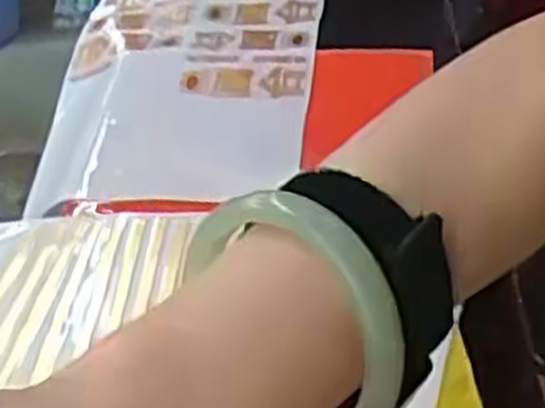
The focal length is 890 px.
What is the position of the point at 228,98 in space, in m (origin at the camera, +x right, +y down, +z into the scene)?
(-0.030, -0.071, 0.593)

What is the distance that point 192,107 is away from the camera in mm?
589

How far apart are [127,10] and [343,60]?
20.4 cm

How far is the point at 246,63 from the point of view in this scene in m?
0.62

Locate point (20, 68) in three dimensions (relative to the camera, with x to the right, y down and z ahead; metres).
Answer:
(-0.216, -0.117, 0.763)

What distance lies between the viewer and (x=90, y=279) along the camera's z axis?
0.49 meters

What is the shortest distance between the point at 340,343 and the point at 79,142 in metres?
0.42

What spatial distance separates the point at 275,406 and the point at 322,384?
0.048 ft

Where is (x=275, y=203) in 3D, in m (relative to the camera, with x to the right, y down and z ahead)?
(0.001, 0.000, 0.242)

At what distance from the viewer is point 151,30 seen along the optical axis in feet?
2.24

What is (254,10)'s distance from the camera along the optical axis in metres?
0.69

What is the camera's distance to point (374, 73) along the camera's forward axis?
619mm

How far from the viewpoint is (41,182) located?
1.994ft

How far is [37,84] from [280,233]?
57.4 centimetres

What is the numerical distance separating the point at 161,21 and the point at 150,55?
0.07m

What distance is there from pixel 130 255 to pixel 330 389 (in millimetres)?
291

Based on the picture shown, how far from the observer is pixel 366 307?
23.2 cm

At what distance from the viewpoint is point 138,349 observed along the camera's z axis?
0.22 metres
